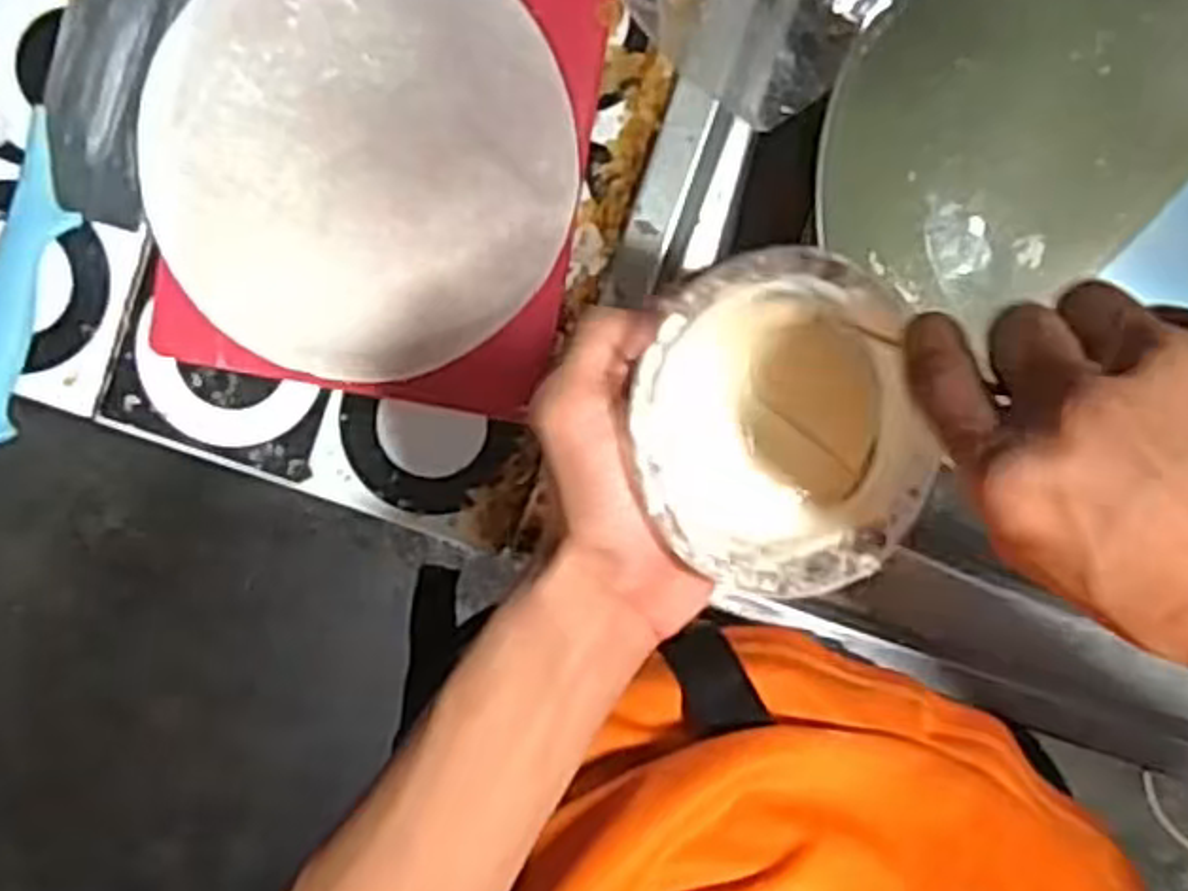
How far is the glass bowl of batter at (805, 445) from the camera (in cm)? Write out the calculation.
Opposite edges: (786, 246), (786, 601)
Real span: about 12.2 cm
Apparent span = 601 - 246 = 355 px
Focal length: about 1170 px
Distance from the camera = focal length * real span / apparent span = 1170 * 12.2 / 355 = 40.2 cm
